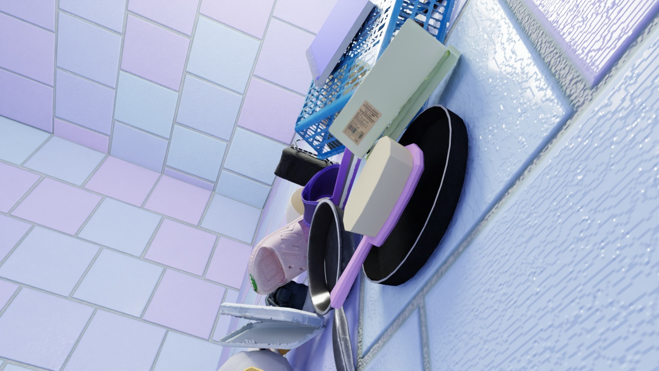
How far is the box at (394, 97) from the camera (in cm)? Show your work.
Opposite edges: (435, 37), (351, 152)
Physical size across the view ≈ 19.5 cm
Size in the image = √((435 − 351)² + (152 − 37)²) = 142 px
Focal length ≈ 470 px
Depth = focal length × physical size ÷ size in the image = 470 × 19.5 ÷ 142 = 64.5 cm
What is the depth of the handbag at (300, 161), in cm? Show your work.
Opposite edges: (274, 173), (334, 162)
Physical size across the view ≈ 14.7 cm
Size in the image = √((334 − 274)² + (173 − 162)²) = 61 px
Depth = focal length × physical size ÷ size in the image = 470 × 14.7 ÷ 61 = 113.3 cm
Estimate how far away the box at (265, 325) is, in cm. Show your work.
Opposite edges: (220, 313), (324, 321)
Physical size across the view ≈ 18.2 cm
Size in the image = √((324 − 220)² + (321 − 313)²) = 104 px
Depth = focal length × physical size ÷ size in the image = 470 × 18.2 ÷ 104 = 82.2 cm
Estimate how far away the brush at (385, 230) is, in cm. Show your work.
Opposite edges: (420, 148), (337, 308)
Physical size across the view ≈ 21.8 cm
Size in the image = √((420 − 337)² + (308 − 148)²) = 180 px
Depth = focal length × physical size ÷ size in the image = 470 × 21.8 ÷ 180 = 56.9 cm
